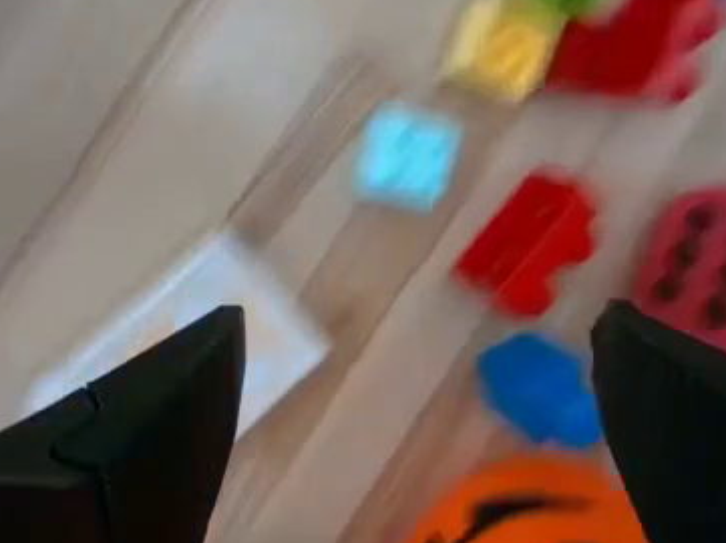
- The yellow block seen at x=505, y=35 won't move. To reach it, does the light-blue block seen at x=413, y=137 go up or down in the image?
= up
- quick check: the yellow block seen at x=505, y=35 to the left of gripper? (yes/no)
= no
